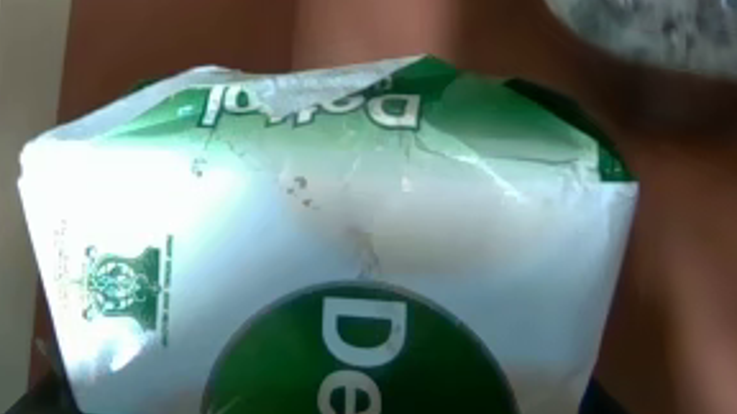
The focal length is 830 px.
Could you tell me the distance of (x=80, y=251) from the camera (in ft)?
0.242

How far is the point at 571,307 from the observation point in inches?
2.76

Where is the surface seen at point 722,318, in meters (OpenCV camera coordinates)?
(0.064, 0.020, 0.157)

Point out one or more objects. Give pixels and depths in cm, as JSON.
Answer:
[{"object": "green-and-white Dettol pack", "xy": [333, 297], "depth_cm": 7.1}]

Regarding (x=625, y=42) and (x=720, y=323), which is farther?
(x=720, y=323)

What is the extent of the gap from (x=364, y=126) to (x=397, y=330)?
0.69 inches

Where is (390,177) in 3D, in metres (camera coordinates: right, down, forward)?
(0.002, -0.003, 0.069)

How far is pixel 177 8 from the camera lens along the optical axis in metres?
0.131

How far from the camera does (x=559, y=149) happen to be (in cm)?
6.9

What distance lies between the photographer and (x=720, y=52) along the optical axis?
65 millimetres

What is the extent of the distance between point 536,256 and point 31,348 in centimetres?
6.7

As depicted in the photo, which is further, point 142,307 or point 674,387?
point 674,387

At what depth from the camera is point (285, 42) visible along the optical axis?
0.172m

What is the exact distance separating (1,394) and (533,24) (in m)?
0.114

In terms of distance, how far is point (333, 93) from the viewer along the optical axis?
0.259ft

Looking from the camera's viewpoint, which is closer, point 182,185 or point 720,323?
point 182,185

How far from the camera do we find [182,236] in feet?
0.235
